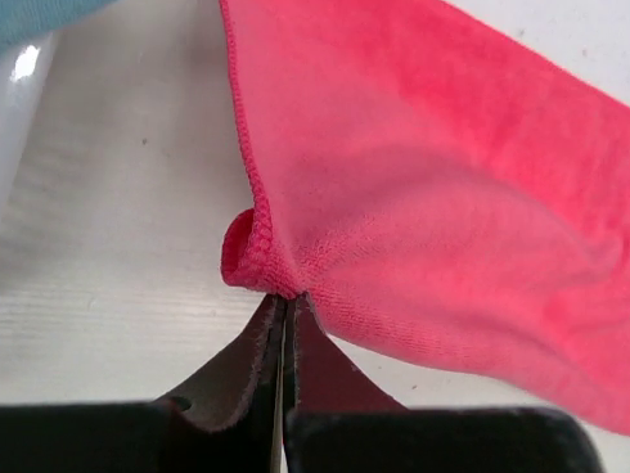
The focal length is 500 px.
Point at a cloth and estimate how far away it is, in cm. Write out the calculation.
Location: (477, 215)
Endpoints: (392, 355), (535, 55)
Size in pixels = √((535 − 392)² + (355 − 55)²) = 332 px
Physical size ≈ 22.4 cm
Distance from the camera = focal length × physical size / size in pixels = 500 × 22.4 / 332 = 33.7 cm
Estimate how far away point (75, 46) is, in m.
0.251
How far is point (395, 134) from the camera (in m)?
0.305
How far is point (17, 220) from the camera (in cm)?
25.3
